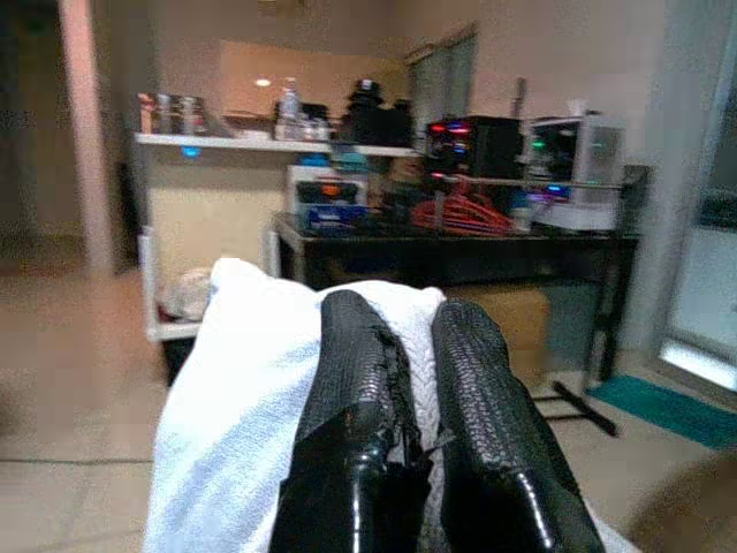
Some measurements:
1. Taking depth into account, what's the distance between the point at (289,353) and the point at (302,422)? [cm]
Best guess: 4.0 cm.
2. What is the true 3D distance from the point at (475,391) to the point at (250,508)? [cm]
Approximately 5.3 cm.
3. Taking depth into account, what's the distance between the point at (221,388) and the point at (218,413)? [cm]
Roughly 1.6 cm in a straight line.
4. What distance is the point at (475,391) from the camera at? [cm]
It's roughly 6.5 cm from the lens.
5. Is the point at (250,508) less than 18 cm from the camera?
Yes
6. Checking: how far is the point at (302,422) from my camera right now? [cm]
The camera is 7.0 cm from the point at (302,422).
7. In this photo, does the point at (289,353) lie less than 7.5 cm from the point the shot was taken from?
No
